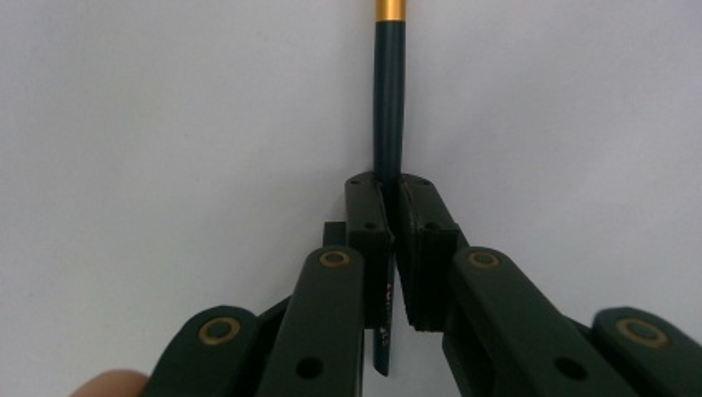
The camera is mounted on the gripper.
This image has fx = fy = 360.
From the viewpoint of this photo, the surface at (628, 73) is 10.1 cm away.
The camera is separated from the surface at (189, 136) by 10.7 cm.
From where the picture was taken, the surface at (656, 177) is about 10.9 cm away.
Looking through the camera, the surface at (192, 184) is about 11.1 cm away.
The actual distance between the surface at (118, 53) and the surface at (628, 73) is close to 14.6 cm.
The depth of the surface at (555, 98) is 10.3 cm.
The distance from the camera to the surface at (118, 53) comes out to 10.1 cm.
